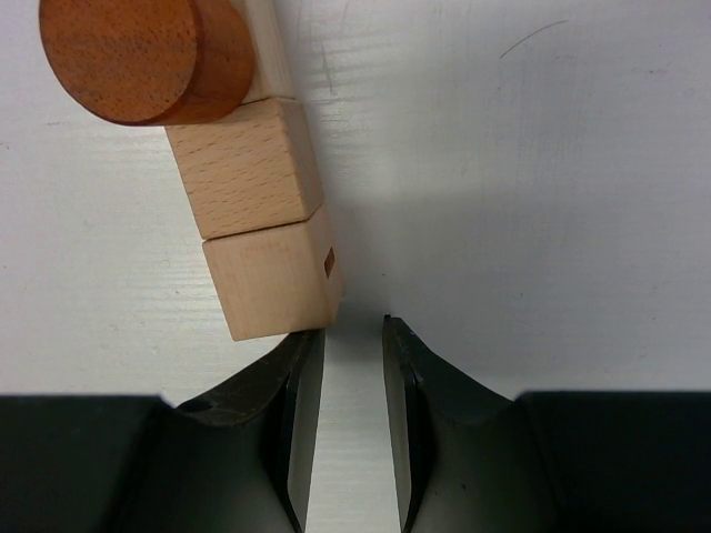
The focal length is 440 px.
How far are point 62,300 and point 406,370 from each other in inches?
5.23

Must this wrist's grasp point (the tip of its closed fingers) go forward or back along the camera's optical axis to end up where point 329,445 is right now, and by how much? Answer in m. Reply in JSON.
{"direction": "forward", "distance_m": 0.020}

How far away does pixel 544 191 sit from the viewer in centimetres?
13.1

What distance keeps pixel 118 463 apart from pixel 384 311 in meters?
0.12

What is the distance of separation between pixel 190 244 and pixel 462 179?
0.09 m

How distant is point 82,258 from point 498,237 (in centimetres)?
14.0

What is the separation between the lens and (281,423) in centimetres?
7.6

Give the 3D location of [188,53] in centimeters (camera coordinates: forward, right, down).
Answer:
(7.1, -2.7, -3.4)

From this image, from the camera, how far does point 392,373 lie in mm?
111

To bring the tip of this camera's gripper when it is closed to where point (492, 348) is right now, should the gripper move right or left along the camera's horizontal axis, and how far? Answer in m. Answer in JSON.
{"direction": "right", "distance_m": 0.048}

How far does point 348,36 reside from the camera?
4.79 inches

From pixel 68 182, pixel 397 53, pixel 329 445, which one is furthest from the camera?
pixel 329 445

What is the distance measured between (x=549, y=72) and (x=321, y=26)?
65mm

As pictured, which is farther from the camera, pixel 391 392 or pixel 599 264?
pixel 599 264

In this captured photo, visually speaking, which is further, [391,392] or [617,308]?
[617,308]

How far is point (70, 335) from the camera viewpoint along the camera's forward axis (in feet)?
0.53

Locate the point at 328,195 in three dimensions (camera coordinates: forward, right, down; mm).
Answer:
(137, -7, -21)

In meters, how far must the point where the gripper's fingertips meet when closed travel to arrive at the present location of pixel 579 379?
0.08

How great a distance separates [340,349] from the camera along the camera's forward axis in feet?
0.51

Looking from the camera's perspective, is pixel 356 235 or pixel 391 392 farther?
pixel 356 235

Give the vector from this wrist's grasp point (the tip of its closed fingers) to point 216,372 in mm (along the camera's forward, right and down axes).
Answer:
(13, -50, 19)

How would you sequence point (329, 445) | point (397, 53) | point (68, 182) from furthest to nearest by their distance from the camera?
point (329, 445) > point (68, 182) > point (397, 53)

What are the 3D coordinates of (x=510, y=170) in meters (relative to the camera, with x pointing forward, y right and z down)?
(0.130, 0.047, -0.028)

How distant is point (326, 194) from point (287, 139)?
35 mm

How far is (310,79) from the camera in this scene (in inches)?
4.97

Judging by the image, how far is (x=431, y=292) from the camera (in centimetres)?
14.5

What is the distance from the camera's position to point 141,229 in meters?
0.15
